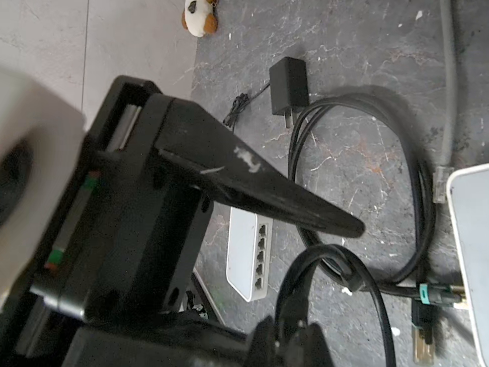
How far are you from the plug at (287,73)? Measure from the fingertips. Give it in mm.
Estimated at 270mm.
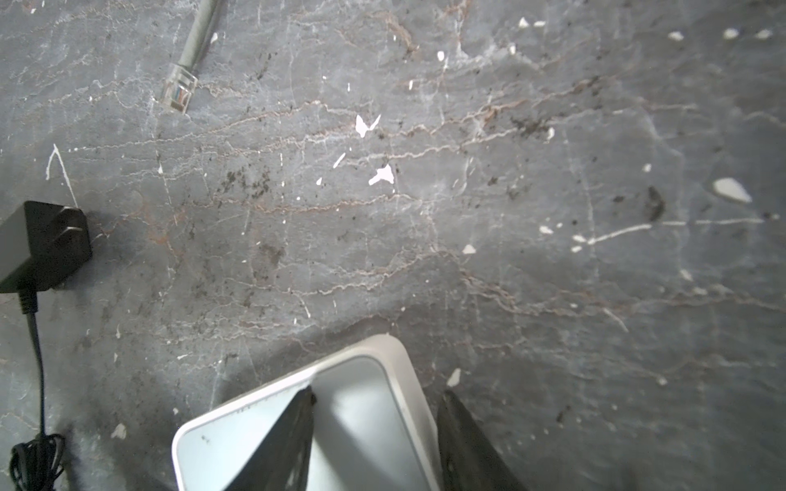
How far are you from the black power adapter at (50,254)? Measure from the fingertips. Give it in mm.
Estimated at 204mm.
